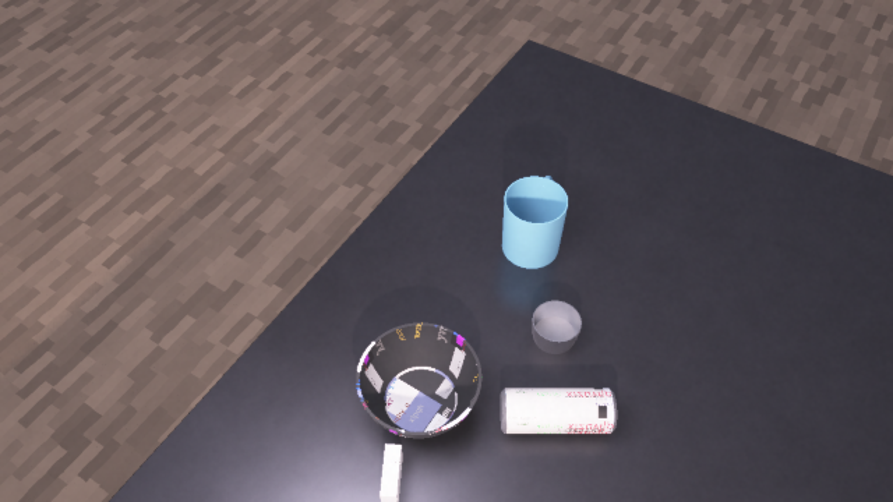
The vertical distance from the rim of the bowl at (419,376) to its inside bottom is 62mm.
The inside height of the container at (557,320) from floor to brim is 32mm.
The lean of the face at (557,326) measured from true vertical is 90 degrees.
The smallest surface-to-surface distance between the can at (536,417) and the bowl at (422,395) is 29mm.
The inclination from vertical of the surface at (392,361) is 28 degrees.
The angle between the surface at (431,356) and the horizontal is 61 degrees.
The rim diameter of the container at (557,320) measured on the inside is 60mm.
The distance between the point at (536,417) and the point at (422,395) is 150mm.
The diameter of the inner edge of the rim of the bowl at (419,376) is 141mm.
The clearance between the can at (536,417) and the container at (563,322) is 63mm.
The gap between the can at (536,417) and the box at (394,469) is 121mm.
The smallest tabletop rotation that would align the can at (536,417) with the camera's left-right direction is 0 degrees.
